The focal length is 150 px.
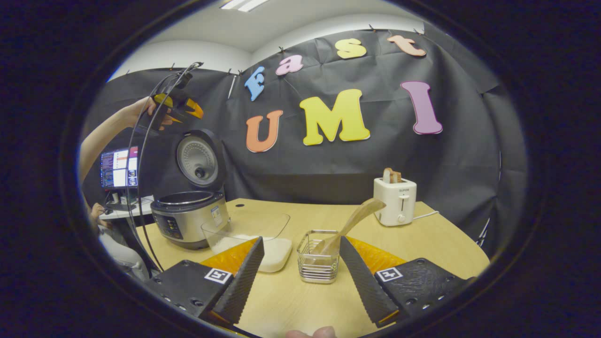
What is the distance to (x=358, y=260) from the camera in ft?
0.32

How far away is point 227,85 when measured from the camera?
45.37 inches

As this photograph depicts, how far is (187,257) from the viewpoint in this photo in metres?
0.31

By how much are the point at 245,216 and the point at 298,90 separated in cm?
87.3

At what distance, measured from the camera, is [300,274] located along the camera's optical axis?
263mm

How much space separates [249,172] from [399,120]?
0.98m

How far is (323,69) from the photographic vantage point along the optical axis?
2.252ft

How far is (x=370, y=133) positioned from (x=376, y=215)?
0.41m

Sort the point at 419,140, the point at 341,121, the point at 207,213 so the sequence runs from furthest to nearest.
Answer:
the point at 341,121 > the point at 419,140 > the point at 207,213

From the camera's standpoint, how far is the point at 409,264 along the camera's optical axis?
0.07 m

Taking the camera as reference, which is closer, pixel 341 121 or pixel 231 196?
pixel 341 121

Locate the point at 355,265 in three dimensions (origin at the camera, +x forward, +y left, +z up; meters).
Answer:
(0.102, -0.045, -0.075)

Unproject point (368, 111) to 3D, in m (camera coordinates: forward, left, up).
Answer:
(0.599, -0.327, 0.383)

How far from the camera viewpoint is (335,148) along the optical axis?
71.7 centimetres

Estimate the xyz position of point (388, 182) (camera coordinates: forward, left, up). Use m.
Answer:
(0.513, -0.337, 0.001)

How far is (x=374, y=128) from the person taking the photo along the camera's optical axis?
0.60 metres

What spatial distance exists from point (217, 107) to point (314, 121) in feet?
3.42

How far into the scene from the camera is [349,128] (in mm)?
665

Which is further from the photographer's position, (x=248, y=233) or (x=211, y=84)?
(x=211, y=84)

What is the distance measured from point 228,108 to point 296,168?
40.57 inches

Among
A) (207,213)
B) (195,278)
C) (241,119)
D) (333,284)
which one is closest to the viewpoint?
(195,278)

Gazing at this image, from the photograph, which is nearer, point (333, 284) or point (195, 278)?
point (195, 278)

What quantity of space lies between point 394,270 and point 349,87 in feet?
2.84
